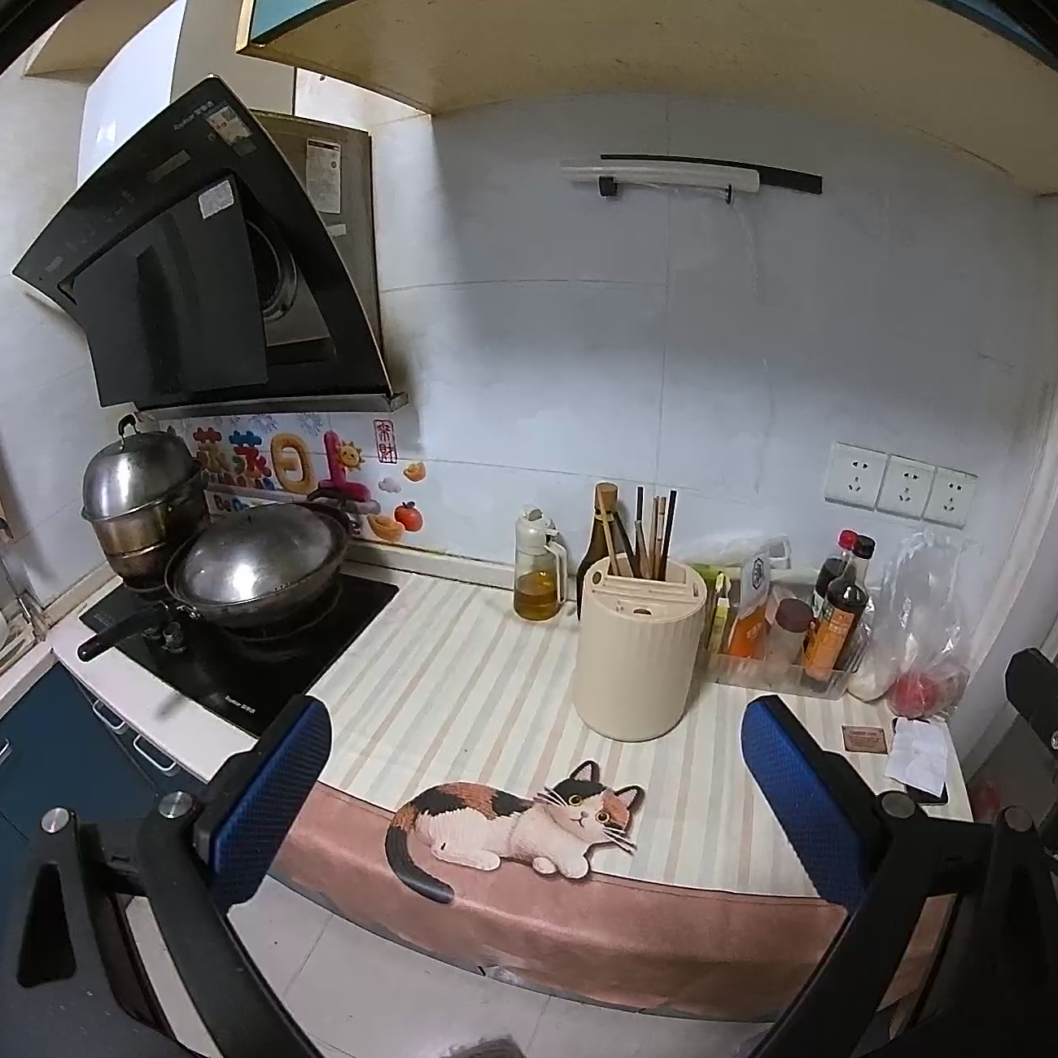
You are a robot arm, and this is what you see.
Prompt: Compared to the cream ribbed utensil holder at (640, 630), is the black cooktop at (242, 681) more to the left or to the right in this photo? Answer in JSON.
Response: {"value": "left"}

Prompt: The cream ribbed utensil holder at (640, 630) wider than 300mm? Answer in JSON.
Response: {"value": false}

